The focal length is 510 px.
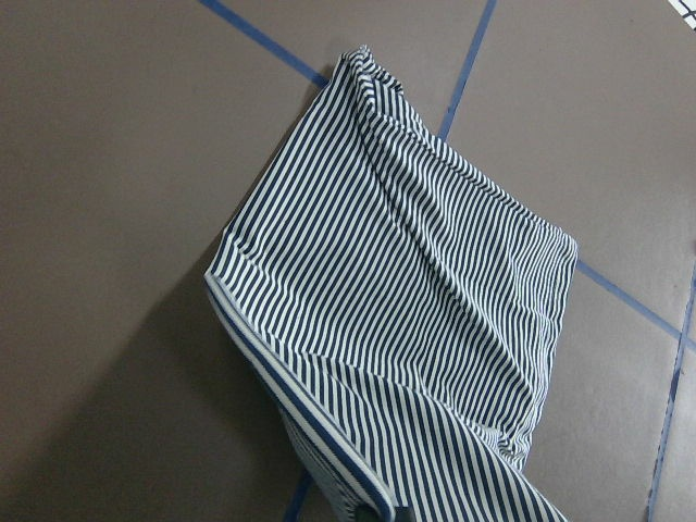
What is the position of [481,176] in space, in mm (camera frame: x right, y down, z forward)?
(122, -80, 466)

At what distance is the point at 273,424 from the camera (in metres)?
0.363

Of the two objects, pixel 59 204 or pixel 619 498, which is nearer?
pixel 59 204

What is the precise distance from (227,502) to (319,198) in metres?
0.226

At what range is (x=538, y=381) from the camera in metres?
0.469

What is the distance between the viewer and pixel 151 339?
0.333 m

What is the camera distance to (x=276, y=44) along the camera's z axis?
0.395m

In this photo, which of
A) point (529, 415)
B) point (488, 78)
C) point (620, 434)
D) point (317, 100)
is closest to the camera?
point (317, 100)

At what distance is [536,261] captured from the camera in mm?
481

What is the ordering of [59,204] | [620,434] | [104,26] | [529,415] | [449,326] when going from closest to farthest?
1. [59,204]
2. [104,26]
3. [449,326]
4. [529,415]
5. [620,434]

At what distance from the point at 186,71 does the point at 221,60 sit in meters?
0.028

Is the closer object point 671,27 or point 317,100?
point 317,100

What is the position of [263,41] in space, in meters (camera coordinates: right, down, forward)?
(-0.065, -0.171, 0.390)

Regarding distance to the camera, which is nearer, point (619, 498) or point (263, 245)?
point (263, 245)

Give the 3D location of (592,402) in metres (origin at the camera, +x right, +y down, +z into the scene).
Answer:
(0.248, 0.142, 0.515)

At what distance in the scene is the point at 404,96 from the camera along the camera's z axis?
443mm

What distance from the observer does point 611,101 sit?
58.0cm

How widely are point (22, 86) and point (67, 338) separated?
6.27 inches

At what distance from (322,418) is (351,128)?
25.4cm

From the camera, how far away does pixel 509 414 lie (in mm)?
447

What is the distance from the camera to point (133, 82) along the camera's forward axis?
1.126 ft

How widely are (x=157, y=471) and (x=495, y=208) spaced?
34.8 centimetres

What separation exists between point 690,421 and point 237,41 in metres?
0.629
